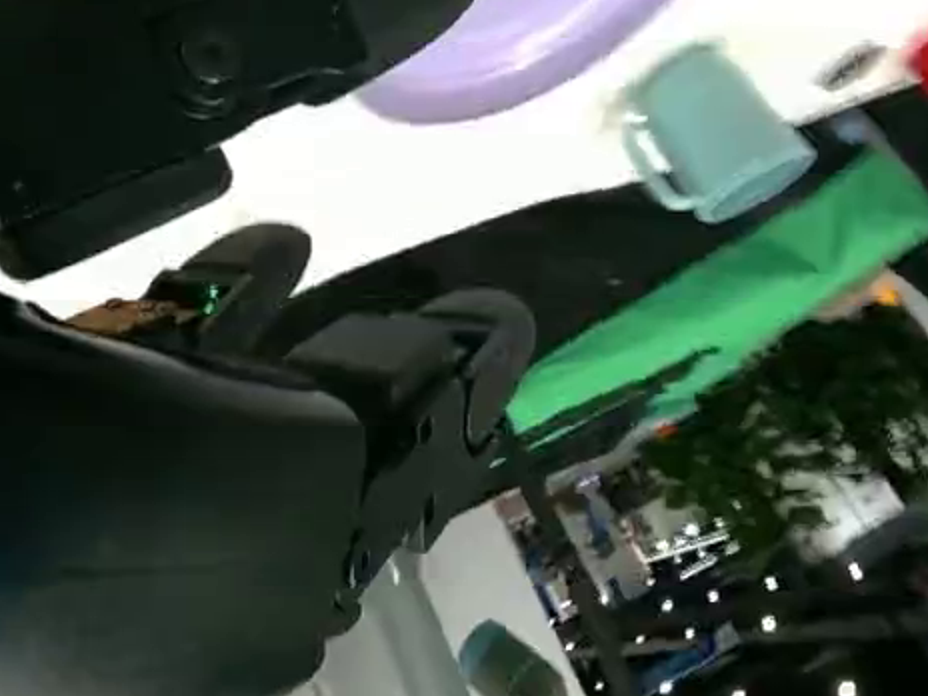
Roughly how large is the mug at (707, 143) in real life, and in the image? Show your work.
Actual span ≈ 12.2 cm
Edges: (646, 76), (762, 203)
Span in the image = √((762 - 646)² + (203 - 76)²) = 172 px
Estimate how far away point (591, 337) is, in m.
0.940
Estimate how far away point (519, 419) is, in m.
0.974
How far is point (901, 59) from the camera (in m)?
0.700
